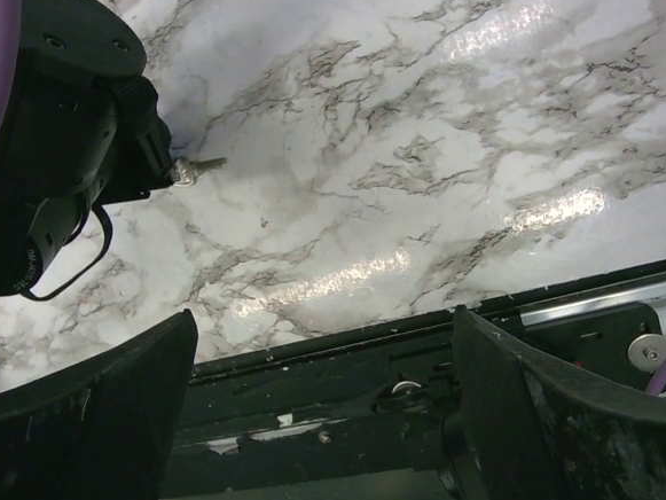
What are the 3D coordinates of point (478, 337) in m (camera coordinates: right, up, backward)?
(0.040, -0.024, -0.123)

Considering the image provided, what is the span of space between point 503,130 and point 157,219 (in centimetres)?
29.4

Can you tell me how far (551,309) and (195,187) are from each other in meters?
0.302

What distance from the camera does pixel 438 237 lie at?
34.1cm

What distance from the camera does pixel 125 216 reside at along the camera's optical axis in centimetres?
41.1

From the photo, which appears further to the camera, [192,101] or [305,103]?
[192,101]

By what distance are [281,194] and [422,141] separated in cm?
11.8

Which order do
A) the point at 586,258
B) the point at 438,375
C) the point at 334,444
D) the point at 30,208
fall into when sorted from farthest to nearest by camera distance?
the point at 334,444 → the point at 438,375 → the point at 586,258 → the point at 30,208

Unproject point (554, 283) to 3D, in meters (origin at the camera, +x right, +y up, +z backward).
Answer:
(0.163, -0.025, -0.327)

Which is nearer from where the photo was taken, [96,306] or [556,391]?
[556,391]

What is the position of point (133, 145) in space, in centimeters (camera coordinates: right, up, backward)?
(-11.6, 6.1, -26.5)

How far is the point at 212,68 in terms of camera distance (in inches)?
13.89

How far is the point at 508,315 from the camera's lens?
1.122 ft

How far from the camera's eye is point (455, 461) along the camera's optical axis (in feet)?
0.776

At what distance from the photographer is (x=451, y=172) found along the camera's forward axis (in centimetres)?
32.6

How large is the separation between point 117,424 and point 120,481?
0.013m

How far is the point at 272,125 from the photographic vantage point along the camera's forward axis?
352 millimetres

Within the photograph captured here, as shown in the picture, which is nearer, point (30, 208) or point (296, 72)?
point (30, 208)

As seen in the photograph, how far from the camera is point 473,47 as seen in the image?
11.86 inches

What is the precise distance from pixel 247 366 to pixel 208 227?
13.5 centimetres

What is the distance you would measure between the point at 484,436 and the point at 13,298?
0.524m

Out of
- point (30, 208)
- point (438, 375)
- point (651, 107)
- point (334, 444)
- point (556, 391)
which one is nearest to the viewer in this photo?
point (556, 391)

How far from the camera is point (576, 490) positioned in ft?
0.232
